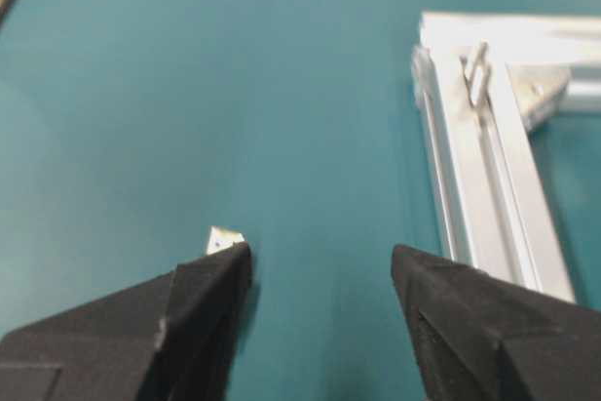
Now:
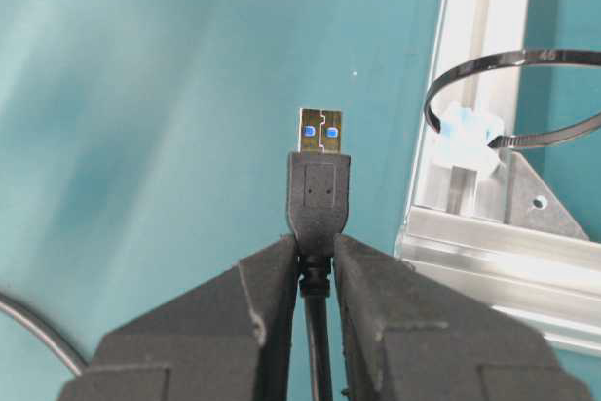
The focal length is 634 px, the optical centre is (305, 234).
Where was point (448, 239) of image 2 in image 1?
out of view
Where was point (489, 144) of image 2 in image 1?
out of view
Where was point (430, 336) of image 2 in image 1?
on the gripper
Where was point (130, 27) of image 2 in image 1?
out of view
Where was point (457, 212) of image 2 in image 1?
out of view
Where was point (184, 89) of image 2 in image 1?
out of view
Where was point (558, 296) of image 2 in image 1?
out of view
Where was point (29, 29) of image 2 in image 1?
out of view
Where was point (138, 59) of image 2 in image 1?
out of view
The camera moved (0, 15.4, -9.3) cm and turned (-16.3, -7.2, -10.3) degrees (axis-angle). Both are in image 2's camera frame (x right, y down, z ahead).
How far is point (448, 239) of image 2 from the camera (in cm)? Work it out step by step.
Same point in image 1: out of view, so can't triangulate
Estimated depth ≈ 20.1 cm
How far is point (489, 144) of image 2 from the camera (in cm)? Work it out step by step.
Same point in image 1: out of view, so can't triangulate
Estimated depth ≈ 20.4 cm
